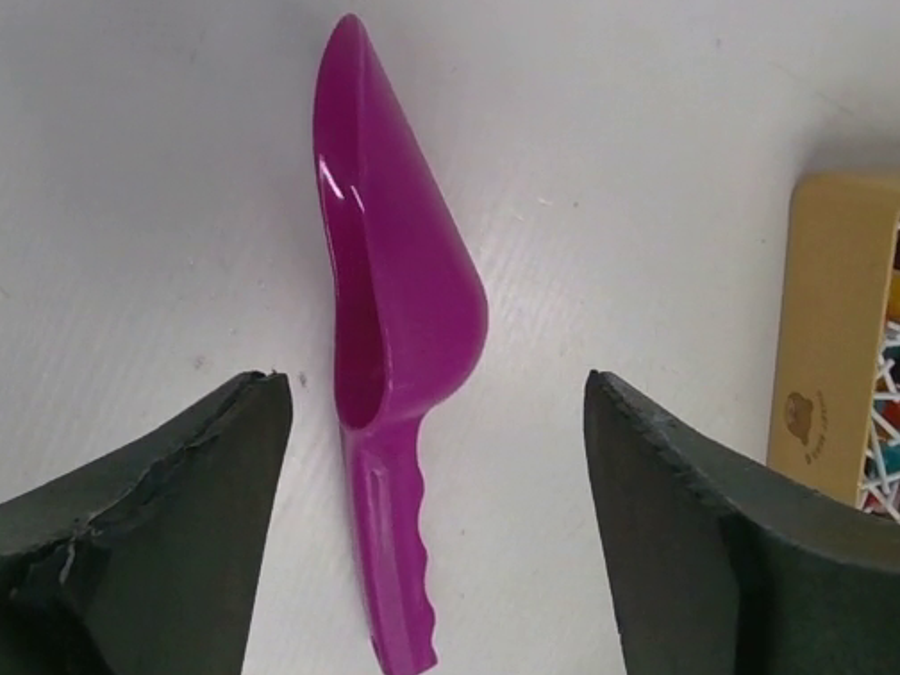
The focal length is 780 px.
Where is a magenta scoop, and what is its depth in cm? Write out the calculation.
Position in the image: (409, 295)
Opposite edges: (336, 350), (484, 338)
Apparent size = sqrt((484 - 336)^2 + (350 - 338)^2) = 148 px
Physical size ≈ 4.3 cm
Distance from the camera = focal length * physical size / apparent size = 780 * 4.3 / 148 = 22.7 cm
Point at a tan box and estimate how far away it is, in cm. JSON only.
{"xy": [847, 204], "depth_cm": 26.7}
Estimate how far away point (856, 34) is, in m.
0.287
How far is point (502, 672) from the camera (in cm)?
32.0
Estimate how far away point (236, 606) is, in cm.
11.5
